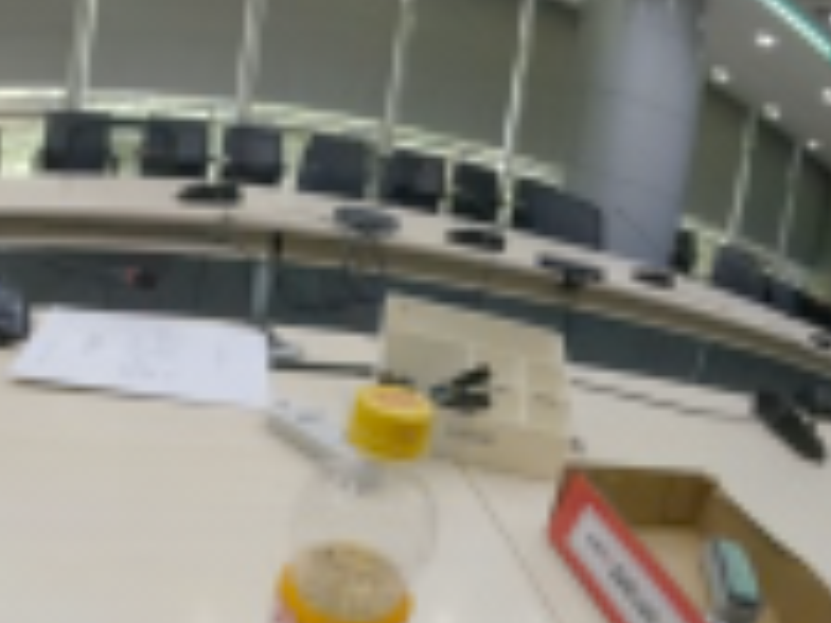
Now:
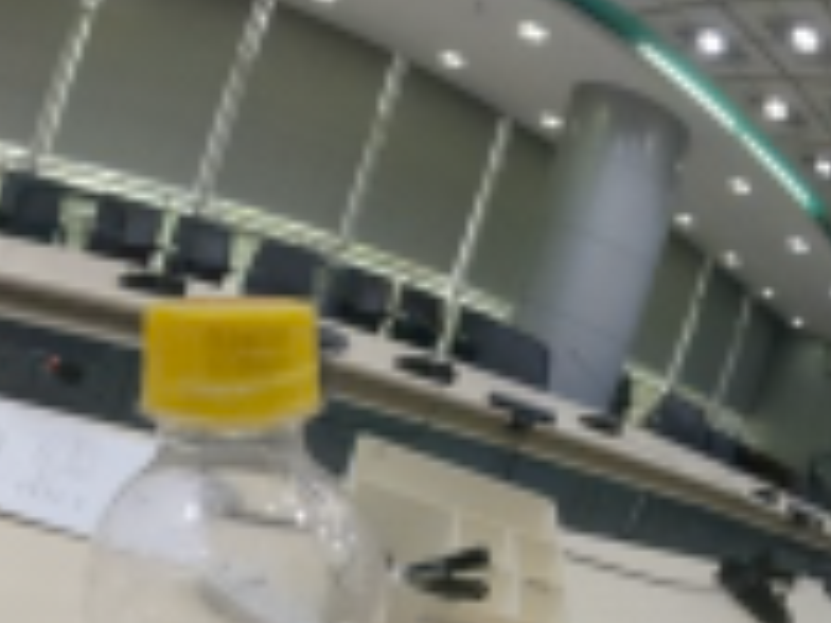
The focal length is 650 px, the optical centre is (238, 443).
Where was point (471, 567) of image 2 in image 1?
[478, 383]
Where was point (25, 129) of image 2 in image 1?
[59, 71]
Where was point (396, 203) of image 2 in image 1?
[436, 84]
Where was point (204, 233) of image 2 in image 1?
[253, 138]
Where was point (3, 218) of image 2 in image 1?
[55, 157]
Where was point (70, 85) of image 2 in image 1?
[94, 22]
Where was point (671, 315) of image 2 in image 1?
[722, 169]
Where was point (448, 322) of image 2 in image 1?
[506, 194]
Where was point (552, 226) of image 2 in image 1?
[589, 90]
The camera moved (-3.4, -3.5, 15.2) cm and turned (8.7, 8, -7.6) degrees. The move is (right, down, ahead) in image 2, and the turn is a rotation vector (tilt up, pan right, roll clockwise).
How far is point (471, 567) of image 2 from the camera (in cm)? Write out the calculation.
Same point in image 1: (478, 383)
Lens distortion: too large to triangulate
Depth by eye ≈ 47.2 cm
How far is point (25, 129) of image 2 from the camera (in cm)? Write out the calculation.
Same point in image 1: (59, 71)
Lens distortion: too large to triangulate
Depth by eye ≈ 448.1 cm
